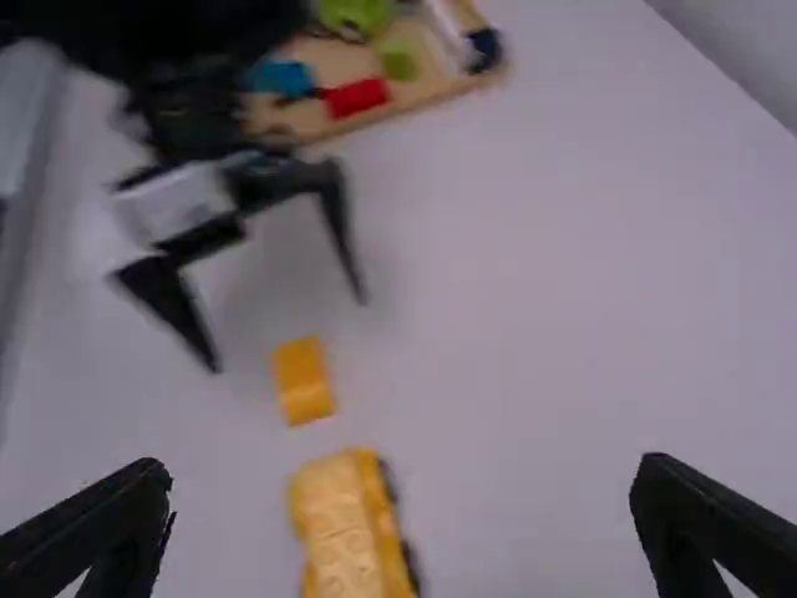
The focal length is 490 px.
Is the yellow plastic block taxi @ (x=341, y=492) beyond where the jaws end up after a 17 centimetres advance along their pointing direction?
Answer:
no
Tell me the sideways distance I'd have to cover to line up with the yellow plastic block taxi @ (x=341, y=492).
Answer:
3.3 centimetres to the left, more or less.
vertical distance from gripper axis to the yellow plastic block taxi @ (x=341, y=492) (tool frame)?
Answer:
About 13.8 centimetres down.
